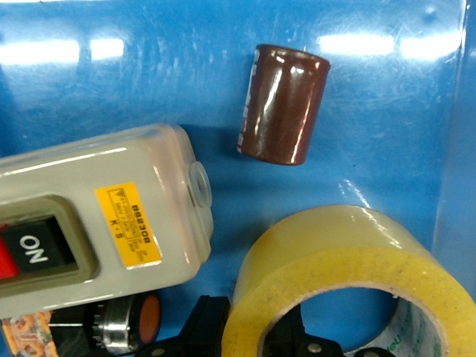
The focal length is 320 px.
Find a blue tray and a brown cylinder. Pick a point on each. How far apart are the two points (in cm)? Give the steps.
Blue tray: at (124, 82), depth ≈ 14.1 cm
Brown cylinder: at (284, 103), depth ≈ 11.8 cm
Difference in the image plane ≈ 7.1 cm
Depth difference = 14.1 − 11.8 = 2.3 cm
Total distance = √(difference in the image plane² + depth difference²) = √(7.1² + 2.3²) = 7.5 cm
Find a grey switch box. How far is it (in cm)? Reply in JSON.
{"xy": [91, 222], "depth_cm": 10.7}
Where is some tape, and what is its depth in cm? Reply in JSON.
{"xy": [354, 256], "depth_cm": 11.5}
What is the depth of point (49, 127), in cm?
14.7
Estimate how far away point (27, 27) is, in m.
0.134
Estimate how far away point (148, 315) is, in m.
0.158
